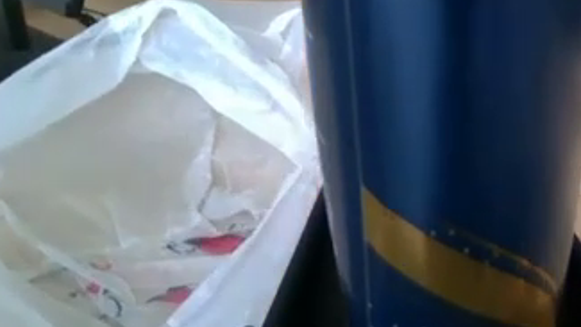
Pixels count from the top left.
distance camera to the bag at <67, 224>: 43.2 centimeters
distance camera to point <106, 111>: 44.4 centimeters
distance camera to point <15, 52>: 81.7 centimeters
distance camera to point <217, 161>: 49.0 centimeters
